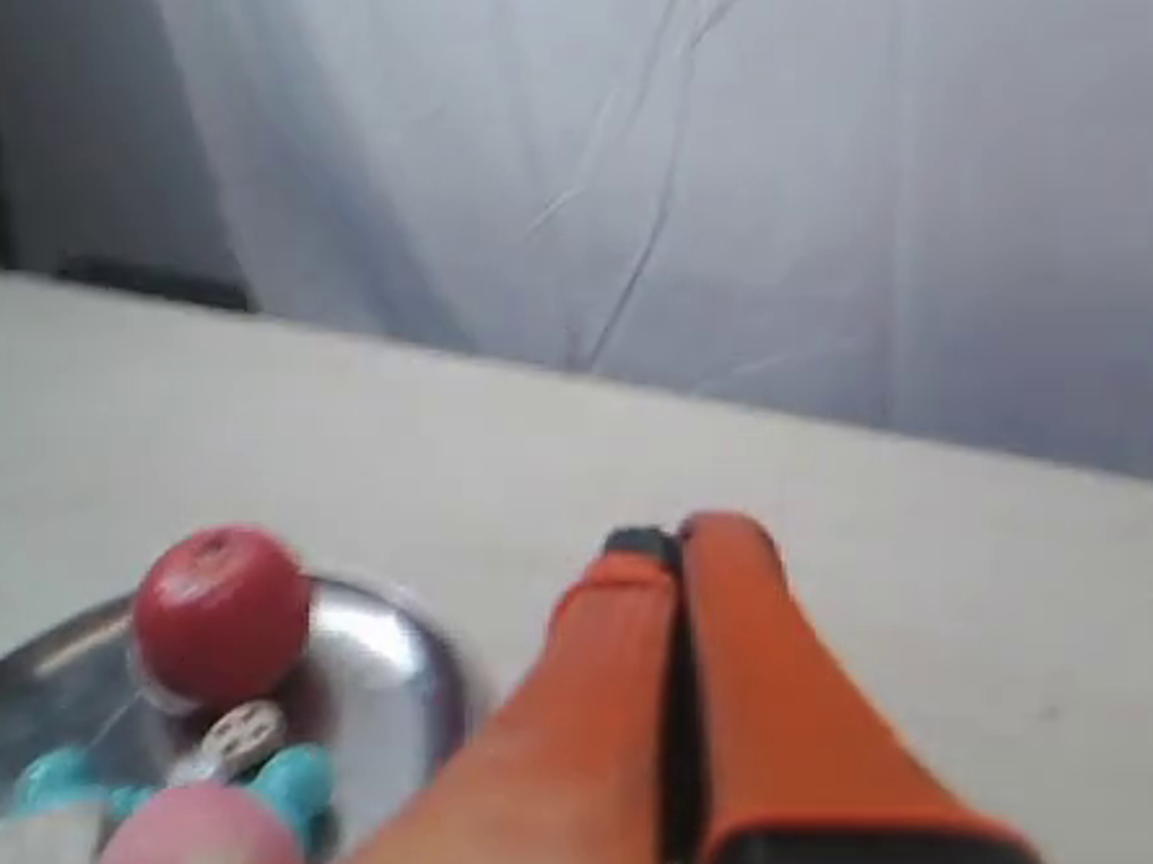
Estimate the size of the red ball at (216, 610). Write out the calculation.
Real span ≈ 7.7 cm
Endpoints: (162, 556), (281, 675)
Span in pixels = √((281 − 162)² + (675 − 556)²) = 168 px
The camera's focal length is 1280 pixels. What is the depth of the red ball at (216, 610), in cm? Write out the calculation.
Depth = focal length × real span / span in pixels = 1280 × 7.7 / 168 = 58.7 cm
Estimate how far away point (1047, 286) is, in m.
0.790
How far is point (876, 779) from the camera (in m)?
0.076
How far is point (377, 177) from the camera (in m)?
1.000
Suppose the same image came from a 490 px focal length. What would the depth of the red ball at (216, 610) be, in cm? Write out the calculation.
Depth = focal length × real span / span in pixels = 490 × 7.7 / 168 = 22.5 cm
